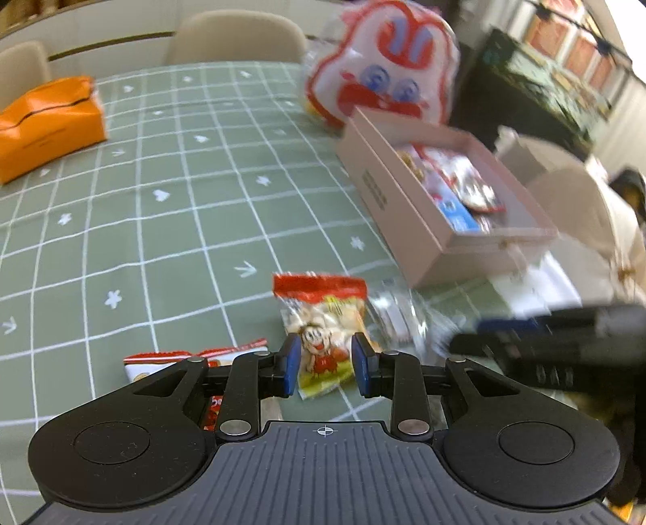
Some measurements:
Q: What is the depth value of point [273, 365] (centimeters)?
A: 9.9
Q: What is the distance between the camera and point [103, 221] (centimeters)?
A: 20.6
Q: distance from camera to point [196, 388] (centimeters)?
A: 7.7
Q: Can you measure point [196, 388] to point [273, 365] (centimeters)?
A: 3.0
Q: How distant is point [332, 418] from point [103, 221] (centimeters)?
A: 23.6
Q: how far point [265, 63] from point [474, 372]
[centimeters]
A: 56.8
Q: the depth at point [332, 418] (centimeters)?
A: 16.4
